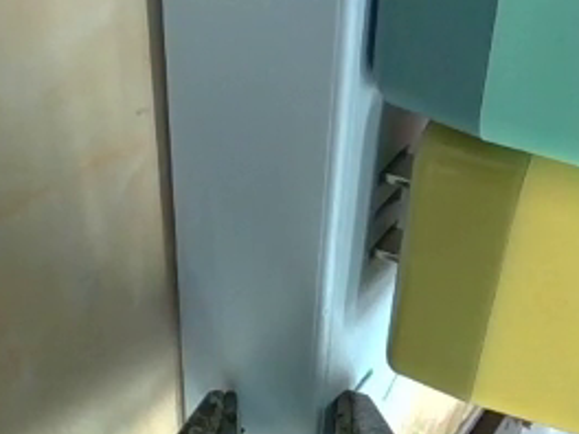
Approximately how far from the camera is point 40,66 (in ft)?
0.336

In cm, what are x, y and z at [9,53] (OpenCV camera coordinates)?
(-2.8, -1.6, 9.8)

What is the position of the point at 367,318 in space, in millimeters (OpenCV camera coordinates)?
(11, 15, 136)

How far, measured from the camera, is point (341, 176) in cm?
11.1

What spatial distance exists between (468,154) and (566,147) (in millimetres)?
13

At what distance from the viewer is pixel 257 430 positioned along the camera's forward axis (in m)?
0.148

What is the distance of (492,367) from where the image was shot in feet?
0.384

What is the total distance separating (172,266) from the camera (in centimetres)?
14.1

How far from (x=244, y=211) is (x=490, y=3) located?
0.147 feet

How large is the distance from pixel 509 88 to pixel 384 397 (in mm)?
81

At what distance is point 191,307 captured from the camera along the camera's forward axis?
142mm

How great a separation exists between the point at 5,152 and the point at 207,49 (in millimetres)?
26

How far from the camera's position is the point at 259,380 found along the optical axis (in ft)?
0.459

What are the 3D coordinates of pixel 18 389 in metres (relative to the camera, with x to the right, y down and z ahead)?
(-0.034, 0.022, 0.118)

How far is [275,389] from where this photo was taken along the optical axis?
139 mm

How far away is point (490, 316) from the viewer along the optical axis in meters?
0.113
